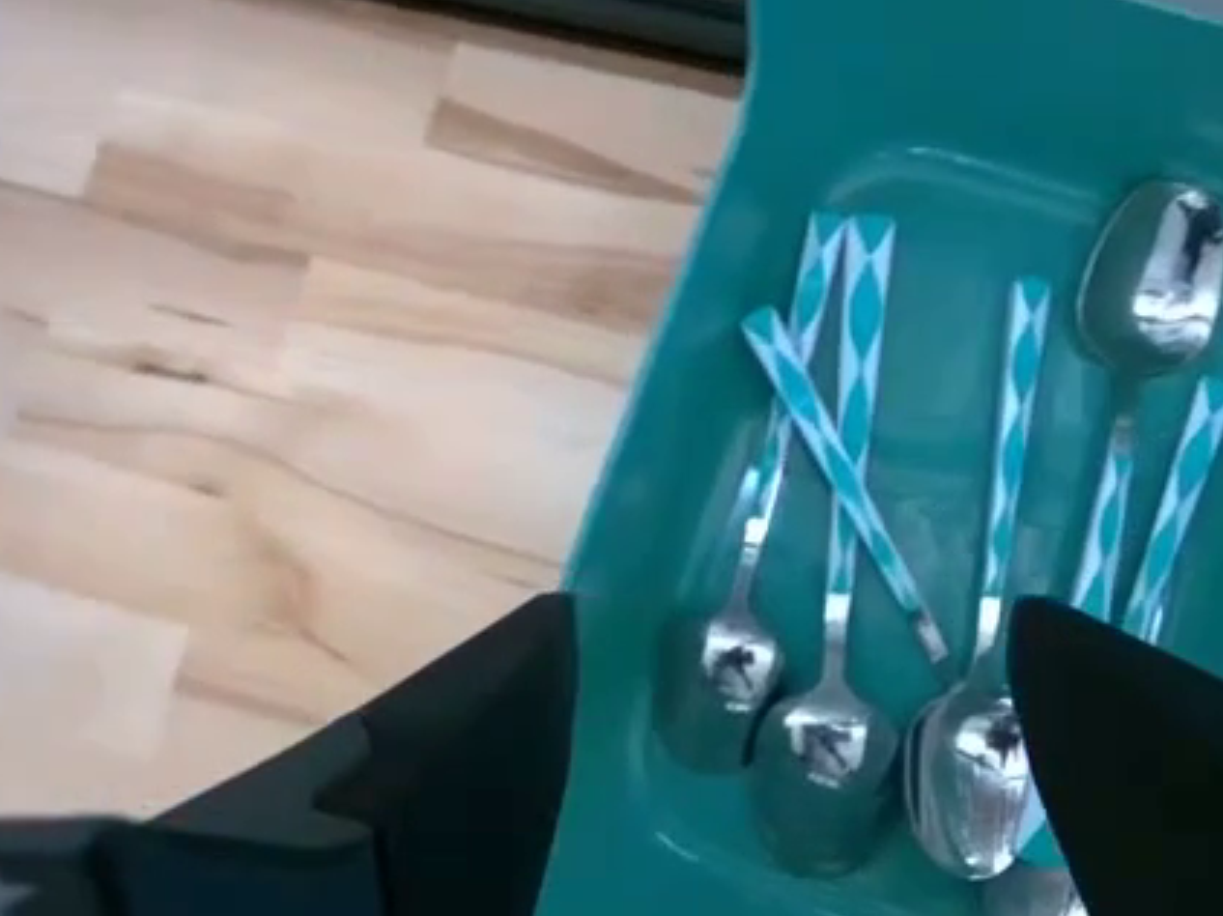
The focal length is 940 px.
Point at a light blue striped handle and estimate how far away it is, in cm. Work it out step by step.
Position in the image: (772, 346)
Opposite edges: (755, 311), (933, 663)
Span in pixels = sqrt((933 - 755)^2 + (663 - 311)^2) = 394 px
Real span: about 11.9 cm
Depth = focal length * real span / span in pixels = 940 * 11.9 / 394 = 28.4 cm
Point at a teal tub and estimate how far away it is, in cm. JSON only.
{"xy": [978, 94], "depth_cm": 27.6}
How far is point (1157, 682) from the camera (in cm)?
8.1
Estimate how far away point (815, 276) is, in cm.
29.6
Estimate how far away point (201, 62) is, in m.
0.337
